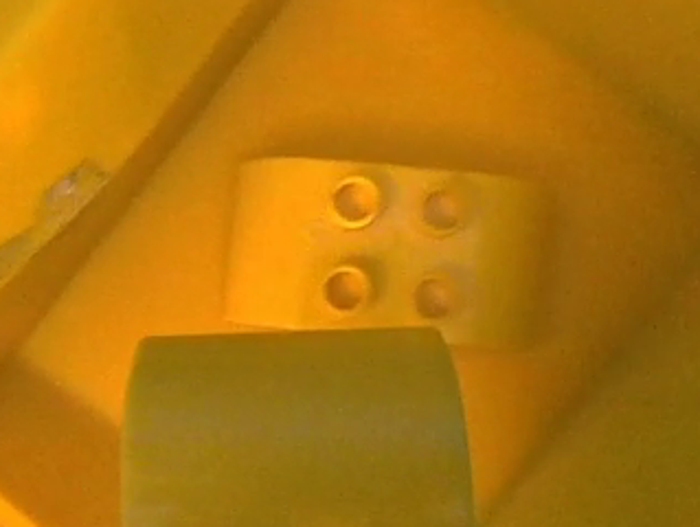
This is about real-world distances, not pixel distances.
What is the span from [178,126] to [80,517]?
82 mm

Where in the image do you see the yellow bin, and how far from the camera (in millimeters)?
(29, 233), 137 millimeters

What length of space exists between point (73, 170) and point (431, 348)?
0.241 ft

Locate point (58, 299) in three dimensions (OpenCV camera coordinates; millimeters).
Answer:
(-60, 7, 174)

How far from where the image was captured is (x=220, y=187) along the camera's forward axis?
17.7 cm

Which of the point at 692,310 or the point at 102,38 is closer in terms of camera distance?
the point at 102,38

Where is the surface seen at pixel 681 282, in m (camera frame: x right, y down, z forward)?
(0.065, 0.004, 0.173)

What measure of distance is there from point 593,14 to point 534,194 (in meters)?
0.033

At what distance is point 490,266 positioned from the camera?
0.160 meters

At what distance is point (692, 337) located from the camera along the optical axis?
15.1 cm

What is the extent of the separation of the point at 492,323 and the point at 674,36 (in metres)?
0.057

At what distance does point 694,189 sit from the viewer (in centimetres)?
18.0

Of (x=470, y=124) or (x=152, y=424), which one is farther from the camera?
(x=470, y=124)

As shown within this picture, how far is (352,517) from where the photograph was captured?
79 millimetres

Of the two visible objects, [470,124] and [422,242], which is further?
[470,124]

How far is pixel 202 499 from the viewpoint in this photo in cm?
7.8

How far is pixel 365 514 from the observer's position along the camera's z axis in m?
0.079

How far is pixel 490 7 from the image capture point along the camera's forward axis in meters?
0.180
